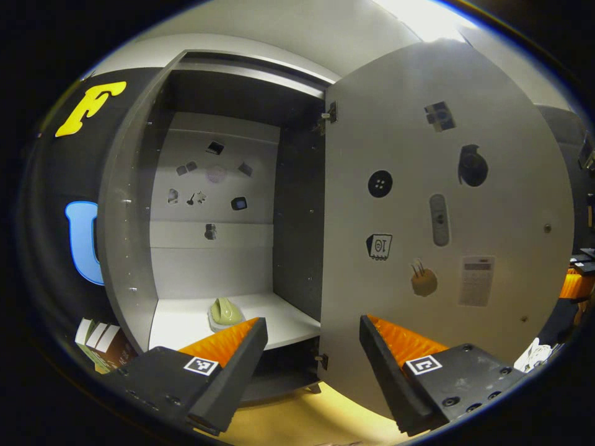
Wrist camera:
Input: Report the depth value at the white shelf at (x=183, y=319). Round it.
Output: The white shelf at (x=183, y=319) appears at a camera distance of 34 centimeters.
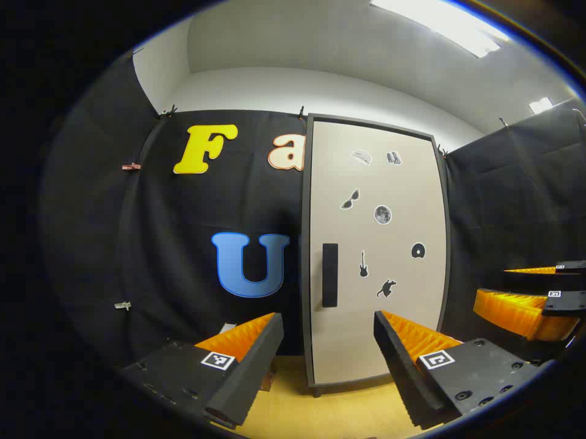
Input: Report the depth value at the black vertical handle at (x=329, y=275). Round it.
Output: The black vertical handle at (x=329, y=275) appears at a camera distance of 35 centimeters.
